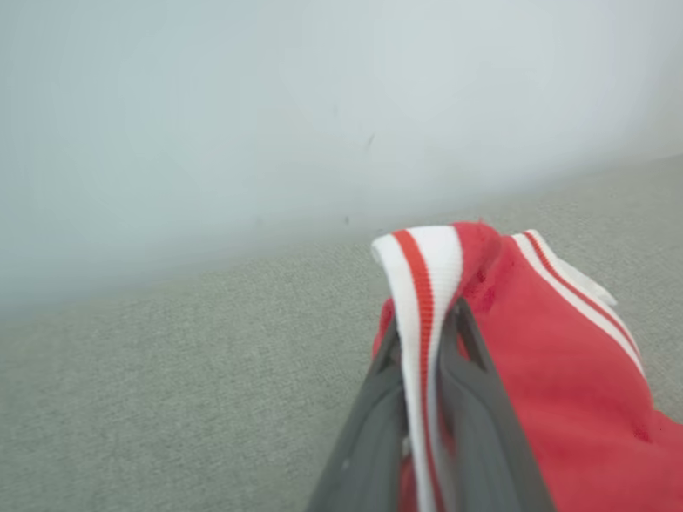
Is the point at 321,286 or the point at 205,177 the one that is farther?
the point at 205,177

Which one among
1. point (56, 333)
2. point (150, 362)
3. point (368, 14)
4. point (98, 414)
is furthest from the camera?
point (368, 14)

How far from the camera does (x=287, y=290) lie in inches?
11.07

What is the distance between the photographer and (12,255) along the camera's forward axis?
0.398 metres

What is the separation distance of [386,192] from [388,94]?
0.349 ft

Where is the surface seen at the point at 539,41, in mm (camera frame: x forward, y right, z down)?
(436, 211, -232)

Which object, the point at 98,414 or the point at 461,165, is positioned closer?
the point at 98,414

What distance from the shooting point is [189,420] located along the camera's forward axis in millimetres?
209

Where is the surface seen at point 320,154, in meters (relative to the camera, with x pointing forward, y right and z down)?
(0.436, -0.018, -0.099)

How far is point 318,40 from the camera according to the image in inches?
14.88

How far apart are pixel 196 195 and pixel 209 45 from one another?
5.02 inches

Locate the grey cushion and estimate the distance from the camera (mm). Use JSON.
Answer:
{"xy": [85, 417], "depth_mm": 216}

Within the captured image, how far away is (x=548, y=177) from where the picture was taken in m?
0.553

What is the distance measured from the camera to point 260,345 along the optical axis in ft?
0.797

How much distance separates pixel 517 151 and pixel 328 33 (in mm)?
272

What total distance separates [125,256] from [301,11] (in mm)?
267

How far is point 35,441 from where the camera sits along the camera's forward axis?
0.681 ft

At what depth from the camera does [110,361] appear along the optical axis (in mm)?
243

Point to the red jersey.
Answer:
[616,452]
